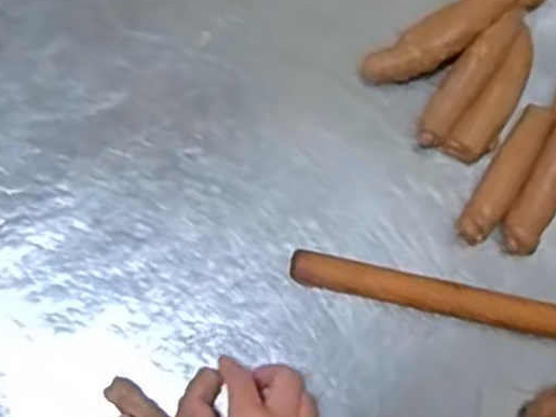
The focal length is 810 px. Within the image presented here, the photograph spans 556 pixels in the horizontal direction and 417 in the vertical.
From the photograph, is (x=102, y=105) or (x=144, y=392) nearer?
(x=144, y=392)

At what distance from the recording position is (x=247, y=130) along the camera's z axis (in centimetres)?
65.2

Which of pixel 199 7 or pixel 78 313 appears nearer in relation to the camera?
pixel 78 313

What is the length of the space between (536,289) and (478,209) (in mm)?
76

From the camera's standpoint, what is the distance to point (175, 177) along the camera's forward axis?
0.64 meters

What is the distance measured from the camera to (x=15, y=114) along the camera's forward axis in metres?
0.65

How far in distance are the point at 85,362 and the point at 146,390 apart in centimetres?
5.2

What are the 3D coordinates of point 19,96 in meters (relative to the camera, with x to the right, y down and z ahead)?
(-0.210, -0.091, 0.652)

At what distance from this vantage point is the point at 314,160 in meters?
0.65

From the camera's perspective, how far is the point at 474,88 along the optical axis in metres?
0.65

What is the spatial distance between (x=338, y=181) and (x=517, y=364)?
0.20 meters

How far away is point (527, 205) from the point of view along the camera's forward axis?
25.11 inches

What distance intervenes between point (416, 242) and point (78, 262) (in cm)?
26.3

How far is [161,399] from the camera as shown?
589 mm

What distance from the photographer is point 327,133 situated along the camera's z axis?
0.66 m

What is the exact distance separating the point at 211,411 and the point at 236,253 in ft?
0.41

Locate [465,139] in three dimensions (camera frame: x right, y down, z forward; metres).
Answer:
(0.147, -0.054, 0.649)

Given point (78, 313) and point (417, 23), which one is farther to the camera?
point (417, 23)

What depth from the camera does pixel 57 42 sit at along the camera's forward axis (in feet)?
2.16

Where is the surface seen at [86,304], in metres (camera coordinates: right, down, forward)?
(-0.147, 0.074, 0.612)

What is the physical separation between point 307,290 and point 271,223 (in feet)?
0.20
